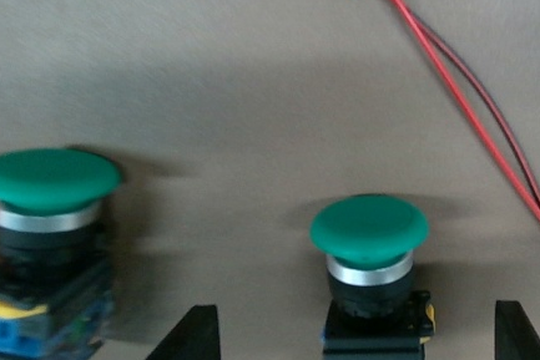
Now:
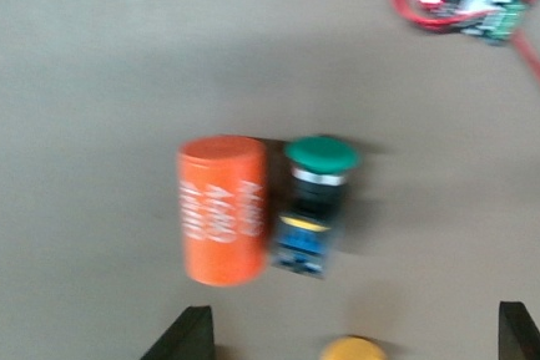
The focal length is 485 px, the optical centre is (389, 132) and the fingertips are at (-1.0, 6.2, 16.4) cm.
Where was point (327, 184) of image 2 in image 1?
[57, 231]
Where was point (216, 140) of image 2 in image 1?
out of view
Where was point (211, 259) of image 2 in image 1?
out of view
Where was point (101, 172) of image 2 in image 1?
out of view
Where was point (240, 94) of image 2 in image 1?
out of view
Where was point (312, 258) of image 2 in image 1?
out of view
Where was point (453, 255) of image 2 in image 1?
[300, 340]
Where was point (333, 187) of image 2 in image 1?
[67, 234]
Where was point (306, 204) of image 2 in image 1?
[15, 271]
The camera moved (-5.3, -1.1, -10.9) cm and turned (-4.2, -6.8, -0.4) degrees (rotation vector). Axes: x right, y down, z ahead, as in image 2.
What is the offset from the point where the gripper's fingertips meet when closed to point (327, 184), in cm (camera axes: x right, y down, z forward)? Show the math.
Match in image 1: (57, 231)
Lens distortion: small
Without the rotation = (57, 231) rotated by (4.2, 6.8, 0.4) degrees = (138, 187)
Parallax in x = 138 − 327 = -189 px
Pixels from centre = 138 − 389 = -251 px
Depth = (focal length × move right − pixels from centre × move ahead) ÷ parallax = (485 × (-5.3) − (-251) × (-10.9)) ÷ (-189) = (-2570.5 − 2735.9) ÷ (-189) = -5306.4 ÷ (-189) = 28.1 cm
Right of the camera = (x − centre x) × depth ÷ focal length = (327 − 389) × 28.1 ÷ 485 = -3.6 cm
Down from the camera = (y − centre y) × depth ÷ focal length = (184 − 132) × 28.1 ÷ 485 = 3.0 cm
From the fingertips = (right, down, depth) − fingertips = (-3.6, 3.0, 28.1) − (-1.0, 6.2, 16.4) = (-2.6, -3.2, 11.7) cm
Between the fingers? no
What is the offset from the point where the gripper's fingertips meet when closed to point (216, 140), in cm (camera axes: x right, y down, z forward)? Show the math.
Match in image 1: out of view, so can't triangulate
Depth by eye ≈ 29.4 cm
Right of the camera = (x − centre x) × depth ÷ focal length = (216 − 389) × 29.4 ÷ 485 = -10.5 cm
Down from the camera = (y − centre y) × depth ÷ focal length = (140 − 132) × 29.4 ÷ 485 = 0.5 cm
From the fingertips = (right, down, depth) − fingertips = (-10.5, 0.5, 29.4) − (-1.0, 6.2, 16.4) = (-9.5, -5.7, 13.0) cm
Between the fingers? no
